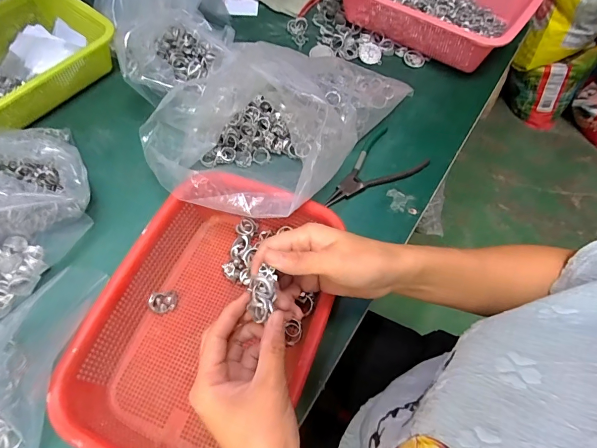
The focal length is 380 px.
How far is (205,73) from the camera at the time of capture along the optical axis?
1.814 feet

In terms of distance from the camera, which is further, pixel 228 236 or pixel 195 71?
pixel 195 71

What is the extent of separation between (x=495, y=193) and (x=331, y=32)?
41.52 inches

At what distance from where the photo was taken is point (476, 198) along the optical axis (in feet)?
4.546

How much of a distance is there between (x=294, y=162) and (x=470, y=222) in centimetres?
102.5

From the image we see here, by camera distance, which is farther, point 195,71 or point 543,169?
point 543,169

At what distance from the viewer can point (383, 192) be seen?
0.505m

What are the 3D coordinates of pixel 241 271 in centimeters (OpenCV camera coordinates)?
(-6.7, 5.5, 44.0)

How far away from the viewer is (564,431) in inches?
7.39

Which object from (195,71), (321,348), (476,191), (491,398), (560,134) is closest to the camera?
(491,398)

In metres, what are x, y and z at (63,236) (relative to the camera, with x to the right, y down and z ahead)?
(-0.283, 0.016, 0.456)

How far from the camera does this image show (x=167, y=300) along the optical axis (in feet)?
1.370

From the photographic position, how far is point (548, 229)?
1359 mm

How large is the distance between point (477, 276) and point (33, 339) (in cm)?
45.6

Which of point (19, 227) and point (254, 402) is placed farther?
point (19, 227)

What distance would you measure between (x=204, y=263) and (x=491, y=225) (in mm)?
1207

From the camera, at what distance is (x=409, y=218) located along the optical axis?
1.604ft

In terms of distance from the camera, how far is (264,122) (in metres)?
0.535

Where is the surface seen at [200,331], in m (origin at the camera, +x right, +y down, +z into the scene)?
(-0.108, 0.118, 0.416)

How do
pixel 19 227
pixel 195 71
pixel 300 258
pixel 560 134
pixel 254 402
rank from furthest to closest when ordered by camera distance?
1. pixel 560 134
2. pixel 195 71
3. pixel 19 227
4. pixel 300 258
5. pixel 254 402

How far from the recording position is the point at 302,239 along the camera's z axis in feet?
0.974

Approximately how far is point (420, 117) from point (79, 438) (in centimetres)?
56.4
